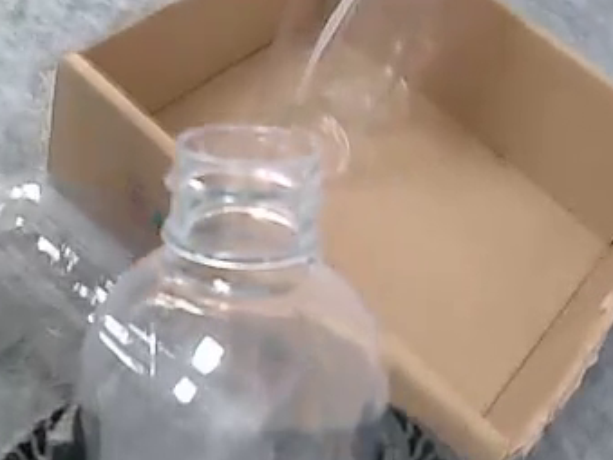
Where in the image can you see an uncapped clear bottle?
[237,274]

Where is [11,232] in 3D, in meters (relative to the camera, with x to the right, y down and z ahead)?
(-0.105, 0.001, 0.284)

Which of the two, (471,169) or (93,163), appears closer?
(93,163)

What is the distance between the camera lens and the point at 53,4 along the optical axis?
376 mm

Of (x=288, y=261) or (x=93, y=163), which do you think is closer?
(x=288, y=261)

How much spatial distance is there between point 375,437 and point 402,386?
125mm

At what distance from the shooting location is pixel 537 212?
1.344ft

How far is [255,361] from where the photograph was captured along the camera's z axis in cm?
11.3

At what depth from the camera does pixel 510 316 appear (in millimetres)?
369

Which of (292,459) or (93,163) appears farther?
(93,163)

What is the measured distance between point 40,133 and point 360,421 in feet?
0.802

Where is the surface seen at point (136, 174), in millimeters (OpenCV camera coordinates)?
(-59, -19, 280)

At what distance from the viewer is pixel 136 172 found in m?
0.279

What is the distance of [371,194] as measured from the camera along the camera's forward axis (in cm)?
38.5

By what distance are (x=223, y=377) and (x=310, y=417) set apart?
0.044 feet

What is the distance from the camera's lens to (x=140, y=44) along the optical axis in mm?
320

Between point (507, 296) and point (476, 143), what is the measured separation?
0.293 ft

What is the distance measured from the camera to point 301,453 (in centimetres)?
11.3

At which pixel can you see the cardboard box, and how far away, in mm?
(523,151), 416 mm
